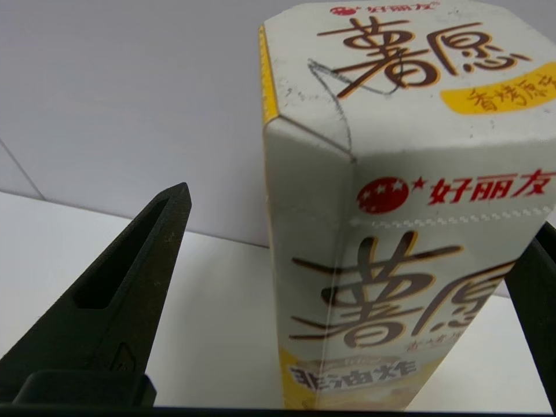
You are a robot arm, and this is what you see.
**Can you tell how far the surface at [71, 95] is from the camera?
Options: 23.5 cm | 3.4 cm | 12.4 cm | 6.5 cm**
23.5 cm

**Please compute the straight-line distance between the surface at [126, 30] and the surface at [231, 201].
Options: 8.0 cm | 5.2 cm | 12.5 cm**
12.5 cm

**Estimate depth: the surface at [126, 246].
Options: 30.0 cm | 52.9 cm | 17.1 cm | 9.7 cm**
9.7 cm

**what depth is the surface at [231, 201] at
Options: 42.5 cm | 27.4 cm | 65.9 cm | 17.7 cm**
27.4 cm

